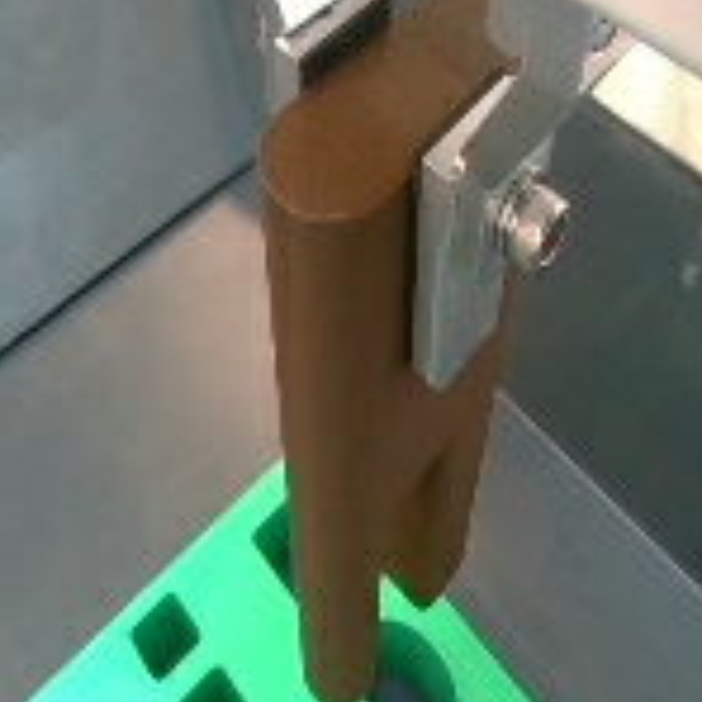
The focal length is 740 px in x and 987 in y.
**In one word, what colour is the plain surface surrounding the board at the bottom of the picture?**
Grey

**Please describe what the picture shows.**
A metal gripper holds a brown, two-pronged object above a bright green board with several holes, with plain grey surfaces around it.

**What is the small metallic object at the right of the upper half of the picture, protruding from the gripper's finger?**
A bolt

**At what distance from the camera does the point at pixel <362, 400> appear? Tell me briefly.**
Depth: 14.0 centimeters.

